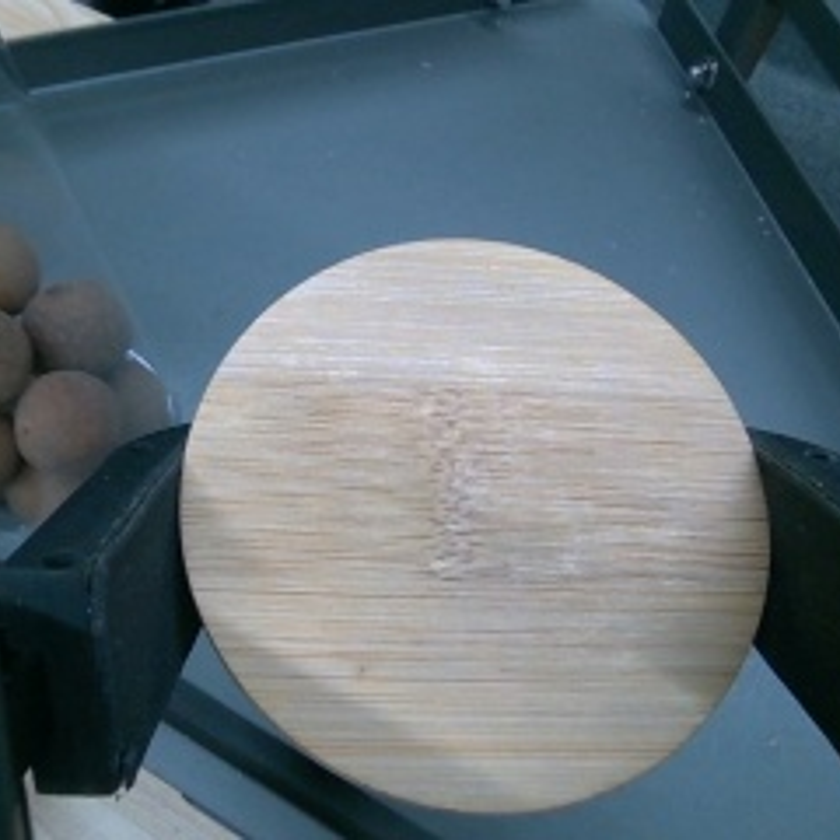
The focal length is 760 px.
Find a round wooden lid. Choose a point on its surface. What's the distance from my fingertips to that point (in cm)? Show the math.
Where the fingertips would meet: pixel (461, 464), depth ≈ 11.2 cm
Round wooden lid: pixel (477, 530), depth ≈ 8.5 cm
Forward = object depth − fingertip depth = 8.5 − 11.2 = -2.7 cm
Right of the fingertips ≈ 0.0 cm
Down from the fingertips ≈ 0.6 cm
Total distance = √(forward² + right² + down²) = √((-2.7)² + 0.0² + 0.6²) = 2.8 cm
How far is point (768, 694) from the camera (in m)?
0.179
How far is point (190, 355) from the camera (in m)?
0.213
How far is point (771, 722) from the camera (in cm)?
17.6
